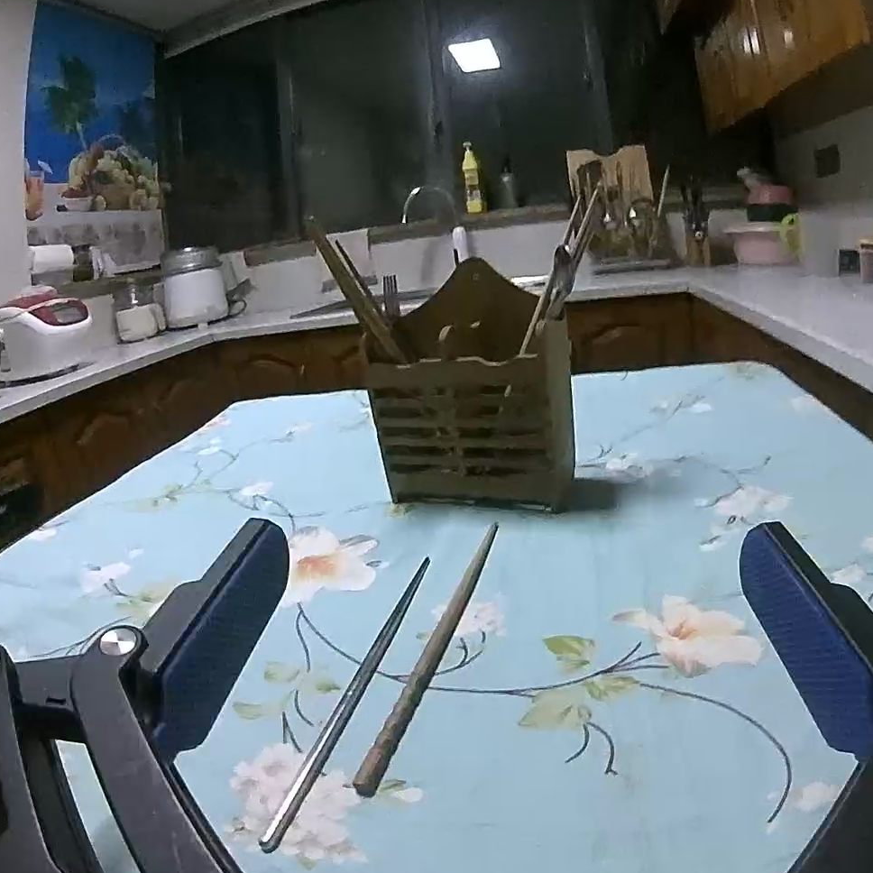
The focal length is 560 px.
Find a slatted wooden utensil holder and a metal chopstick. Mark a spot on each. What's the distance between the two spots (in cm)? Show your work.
Slatted wooden utensil holder: at (476, 419), depth ~ 40.3 cm
Metal chopstick: at (365, 671), depth ~ 24.2 cm
Gap across the image ~ 12.3 cm
Depth gap = 40.3 - 24.2 = 16.1 cm
Distance = sqrt(gap across the image**2 + depth gap**2) = sqrt(12.3**2 + 16.1**2) = 20.3 cm
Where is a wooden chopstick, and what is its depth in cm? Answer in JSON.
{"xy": [396, 724], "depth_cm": 20.5}
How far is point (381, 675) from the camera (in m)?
0.24
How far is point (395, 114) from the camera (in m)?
2.09
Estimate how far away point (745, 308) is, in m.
0.89
